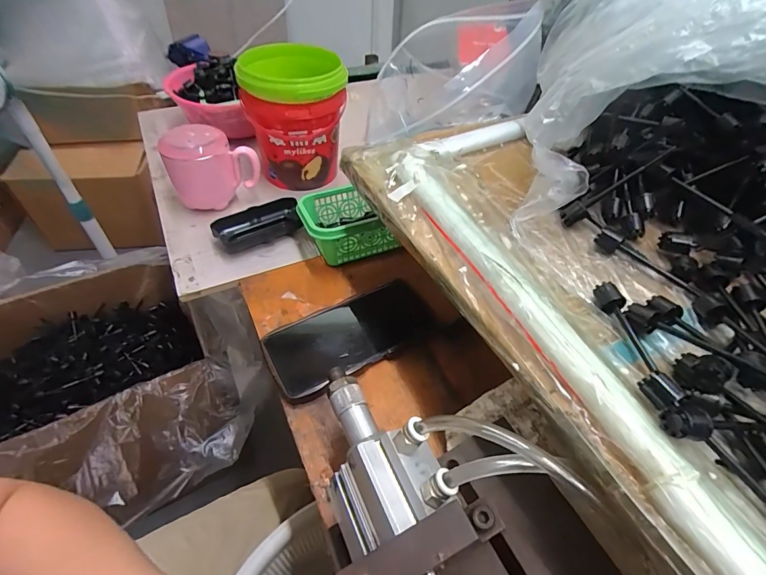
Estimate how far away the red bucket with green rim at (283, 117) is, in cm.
55.4
